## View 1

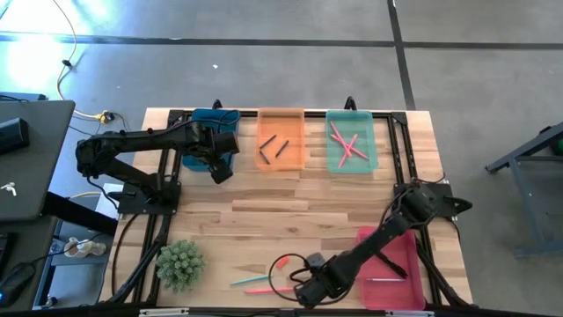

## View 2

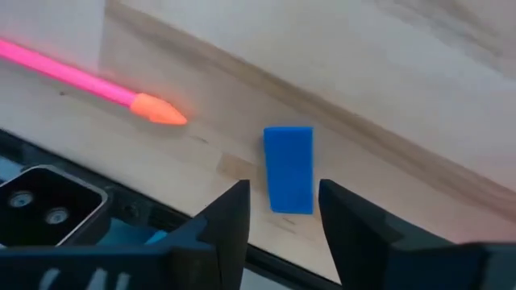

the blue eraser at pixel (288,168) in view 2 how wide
approximately 2.2 cm
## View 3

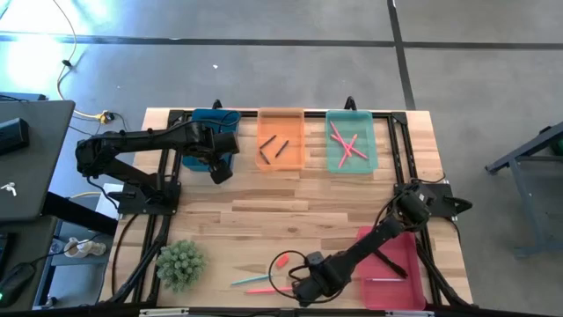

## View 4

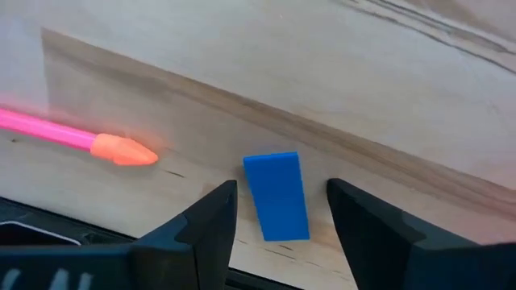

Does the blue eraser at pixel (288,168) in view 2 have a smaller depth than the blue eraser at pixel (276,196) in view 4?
no
